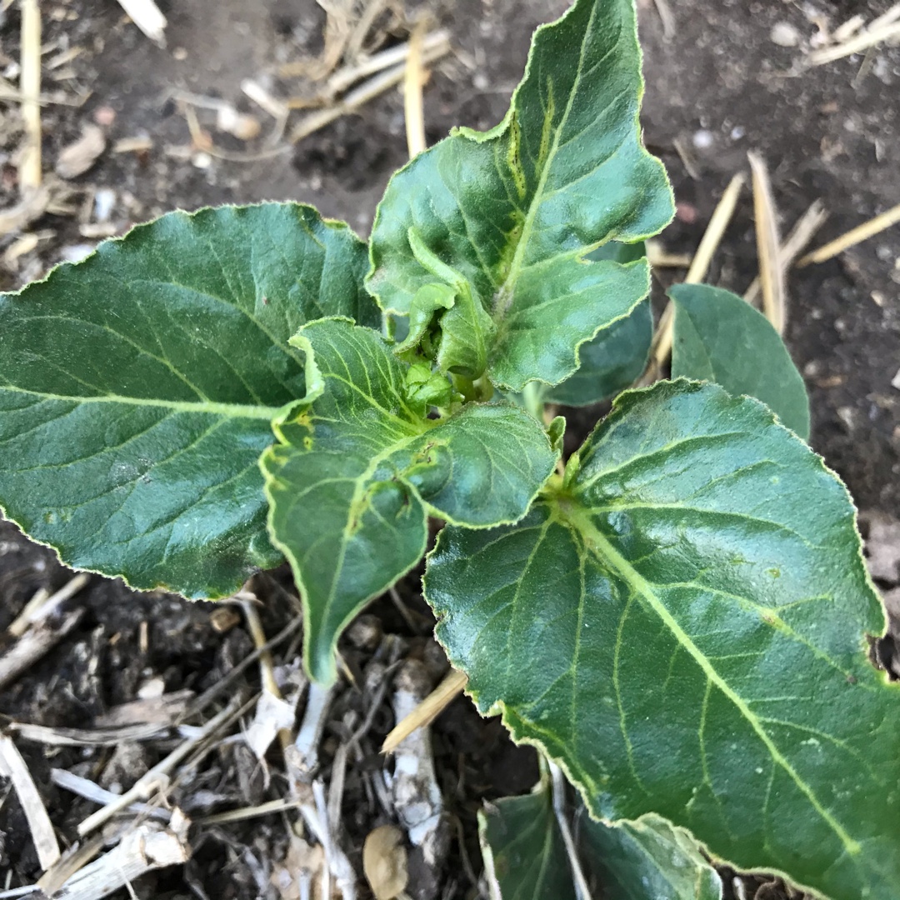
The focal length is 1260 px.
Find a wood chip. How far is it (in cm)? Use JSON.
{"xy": [417, 772], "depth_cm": 24.3}
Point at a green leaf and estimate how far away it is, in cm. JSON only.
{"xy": [383, 475], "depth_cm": 17.8}
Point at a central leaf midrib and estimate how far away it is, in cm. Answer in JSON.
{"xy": [702, 663], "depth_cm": 19.5}
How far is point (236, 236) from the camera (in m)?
0.218
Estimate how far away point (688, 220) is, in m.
0.303
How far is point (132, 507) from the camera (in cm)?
20.7
